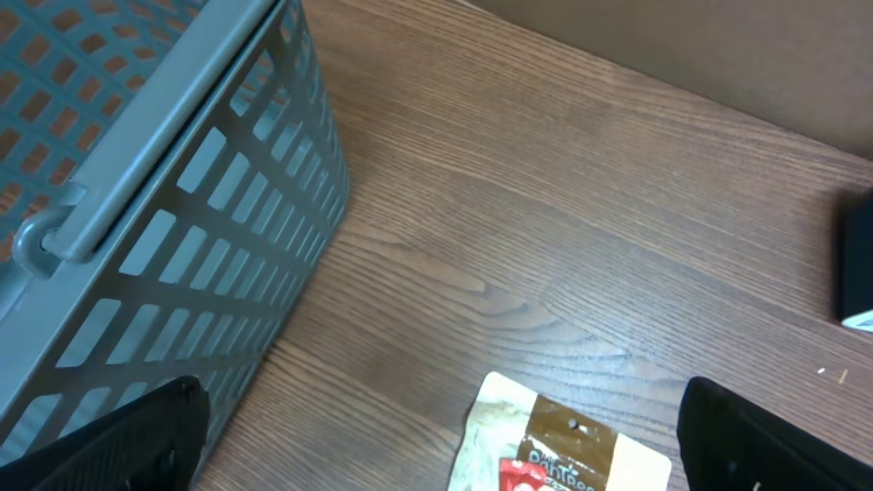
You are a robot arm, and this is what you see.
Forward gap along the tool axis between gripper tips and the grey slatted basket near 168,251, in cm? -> Approximately 8.5 cm.
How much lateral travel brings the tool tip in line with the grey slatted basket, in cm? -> 10.7 cm to the left.
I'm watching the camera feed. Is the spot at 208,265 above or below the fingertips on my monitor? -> Above.
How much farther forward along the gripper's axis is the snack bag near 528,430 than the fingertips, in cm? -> Approximately 17.9 cm.
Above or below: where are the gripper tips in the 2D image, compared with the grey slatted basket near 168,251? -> Below.
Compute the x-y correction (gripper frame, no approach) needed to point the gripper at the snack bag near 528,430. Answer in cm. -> 7.2 cm to the right, 21.2 cm down.
